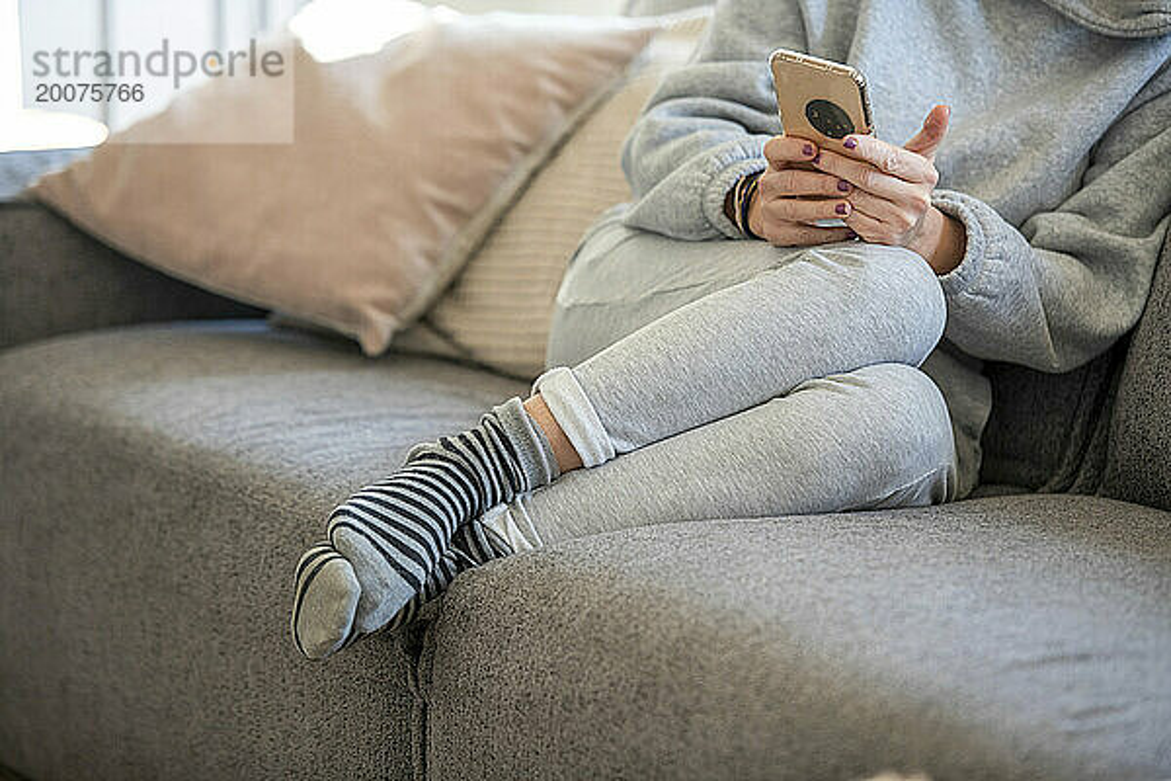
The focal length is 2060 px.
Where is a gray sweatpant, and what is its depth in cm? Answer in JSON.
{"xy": [738, 385], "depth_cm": 162.2}
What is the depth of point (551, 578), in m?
1.51
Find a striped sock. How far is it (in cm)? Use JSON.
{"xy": [412, 526], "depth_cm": 153.2}
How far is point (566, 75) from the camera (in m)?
2.31
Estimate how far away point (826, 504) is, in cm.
160.2
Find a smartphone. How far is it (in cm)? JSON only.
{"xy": [820, 98], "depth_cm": 165.4}
